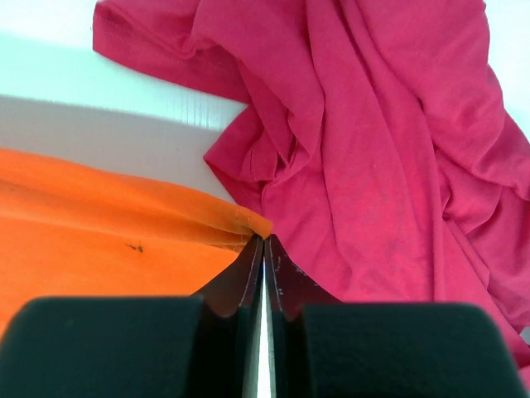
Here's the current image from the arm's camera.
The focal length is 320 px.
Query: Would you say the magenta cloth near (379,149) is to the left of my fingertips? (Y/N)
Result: N
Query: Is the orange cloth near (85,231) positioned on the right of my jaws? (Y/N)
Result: N
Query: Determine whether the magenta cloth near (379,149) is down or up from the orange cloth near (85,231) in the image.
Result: up
